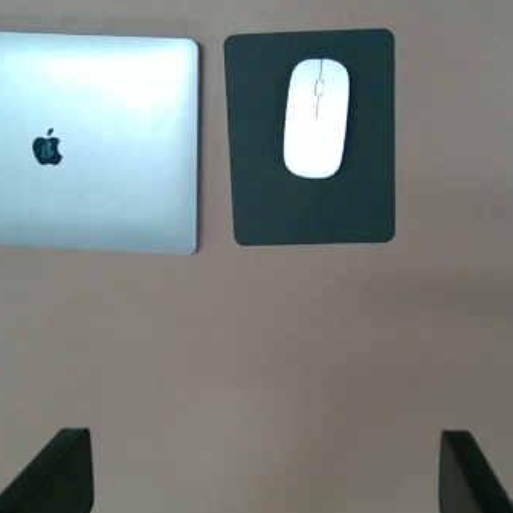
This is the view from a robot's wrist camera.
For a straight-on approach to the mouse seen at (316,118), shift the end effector 2 centimetres to the right and 14 centimetres up.
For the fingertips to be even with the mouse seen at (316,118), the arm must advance 42 centimetres.
